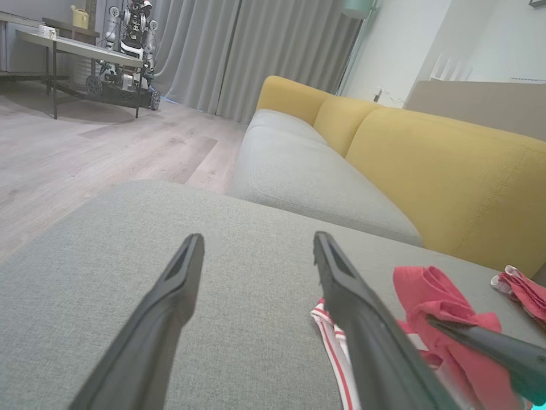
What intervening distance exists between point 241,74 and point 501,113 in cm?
307.4

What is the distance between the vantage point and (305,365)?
265mm

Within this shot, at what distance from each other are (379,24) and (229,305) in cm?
324.8

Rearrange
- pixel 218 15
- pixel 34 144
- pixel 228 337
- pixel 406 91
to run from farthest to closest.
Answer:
pixel 218 15 > pixel 406 91 > pixel 34 144 > pixel 228 337

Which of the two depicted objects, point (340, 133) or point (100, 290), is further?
point (340, 133)

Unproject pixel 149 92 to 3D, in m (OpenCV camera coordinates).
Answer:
(-1.249, -1.134, 2.678)

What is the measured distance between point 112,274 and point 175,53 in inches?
154.76

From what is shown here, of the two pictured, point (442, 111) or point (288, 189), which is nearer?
point (288, 189)

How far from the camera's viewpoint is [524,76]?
1.338m

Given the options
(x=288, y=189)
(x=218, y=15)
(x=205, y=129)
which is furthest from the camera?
(x=218, y=15)

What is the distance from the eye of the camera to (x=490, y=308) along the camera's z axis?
0.453 m

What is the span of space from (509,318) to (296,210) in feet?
1.525

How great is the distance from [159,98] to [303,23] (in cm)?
196.2

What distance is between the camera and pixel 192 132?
2.444 metres

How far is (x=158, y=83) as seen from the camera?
3591mm

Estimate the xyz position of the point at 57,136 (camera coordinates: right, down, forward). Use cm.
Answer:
(-124.1, -39.5, 148.6)

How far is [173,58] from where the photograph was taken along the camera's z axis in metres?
3.484

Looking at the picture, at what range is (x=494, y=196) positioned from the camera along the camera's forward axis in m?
0.737

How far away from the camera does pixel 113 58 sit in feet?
5.758

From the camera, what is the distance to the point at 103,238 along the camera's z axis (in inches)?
13.31

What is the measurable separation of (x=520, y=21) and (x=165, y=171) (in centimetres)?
205.9

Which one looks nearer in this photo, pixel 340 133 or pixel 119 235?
pixel 119 235

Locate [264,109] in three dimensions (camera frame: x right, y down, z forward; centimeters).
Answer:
(-8.5, -93.9, 270.9)
